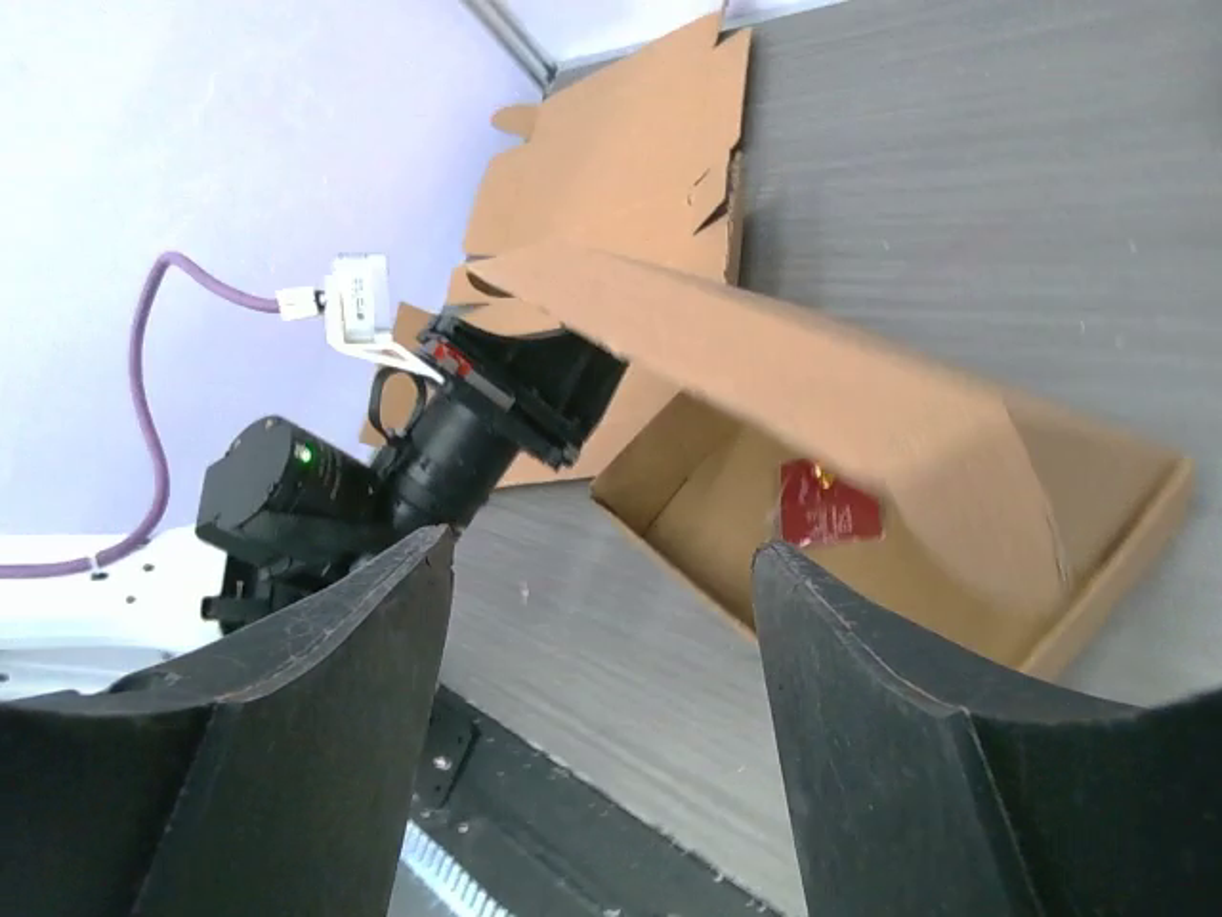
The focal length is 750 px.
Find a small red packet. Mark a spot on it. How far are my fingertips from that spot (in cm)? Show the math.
Where the fingertips would meet: pixel (599, 548), depth ≈ 14.9 cm
Small red packet: pixel (825, 511), depth ≈ 46.2 cm
Forward = object depth - fingertip depth = 46.2 - 14.9 = 31.3 cm
Right of the fingertips ≈ 13.4 cm
Down from the fingertips ≈ 1.5 cm
Distance = √(forward² + right² + down²) = √(31.3² + 13.4² + 1.5²) = 34.1 cm
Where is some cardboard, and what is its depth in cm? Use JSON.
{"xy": [621, 167], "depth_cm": 74.7}
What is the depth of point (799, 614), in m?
0.113
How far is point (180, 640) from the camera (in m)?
0.376
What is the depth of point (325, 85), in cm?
80.0
